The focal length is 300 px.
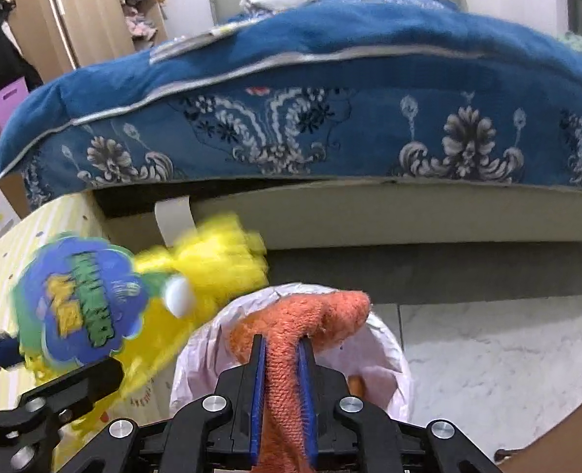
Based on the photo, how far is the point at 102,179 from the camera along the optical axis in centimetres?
49.6

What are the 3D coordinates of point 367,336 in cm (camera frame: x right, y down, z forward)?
(9.1, 11.6, 33.1)

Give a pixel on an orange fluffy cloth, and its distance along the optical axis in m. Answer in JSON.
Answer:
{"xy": [290, 380], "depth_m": 0.100}

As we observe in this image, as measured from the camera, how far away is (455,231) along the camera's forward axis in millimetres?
556

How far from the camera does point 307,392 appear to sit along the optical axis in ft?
0.27

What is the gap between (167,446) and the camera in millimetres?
53

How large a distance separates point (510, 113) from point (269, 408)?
0.49m

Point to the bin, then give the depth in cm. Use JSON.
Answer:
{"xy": [383, 346], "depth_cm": 30.5}

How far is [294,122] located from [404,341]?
1.558ft

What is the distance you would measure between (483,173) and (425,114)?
152 mm

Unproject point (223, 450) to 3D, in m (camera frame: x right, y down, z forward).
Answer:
(-0.016, 0.051, 0.058)

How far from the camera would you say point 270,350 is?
0.355 ft

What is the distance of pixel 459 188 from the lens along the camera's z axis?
480 mm

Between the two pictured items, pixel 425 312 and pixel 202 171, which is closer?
pixel 202 171

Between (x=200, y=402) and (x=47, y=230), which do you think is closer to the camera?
(x=200, y=402)

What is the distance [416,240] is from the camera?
587 mm

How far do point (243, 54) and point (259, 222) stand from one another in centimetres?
32.2

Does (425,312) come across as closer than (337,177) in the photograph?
No

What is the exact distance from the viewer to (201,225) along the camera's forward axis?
579 millimetres
